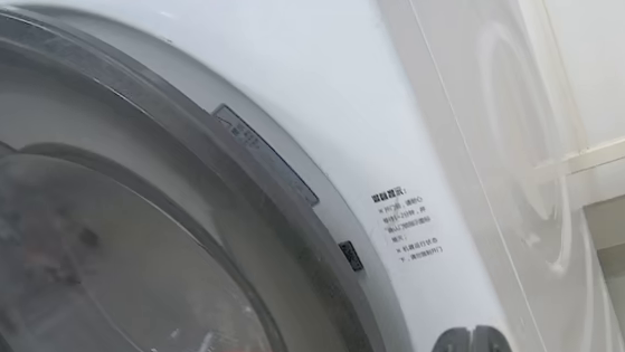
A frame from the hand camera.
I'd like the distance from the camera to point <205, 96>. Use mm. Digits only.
332
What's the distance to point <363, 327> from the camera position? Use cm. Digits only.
30.9
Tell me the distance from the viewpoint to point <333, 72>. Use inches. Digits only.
12.3
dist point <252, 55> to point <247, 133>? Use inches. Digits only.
1.7
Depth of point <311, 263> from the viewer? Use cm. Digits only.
30.2
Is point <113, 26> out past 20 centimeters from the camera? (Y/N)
Y
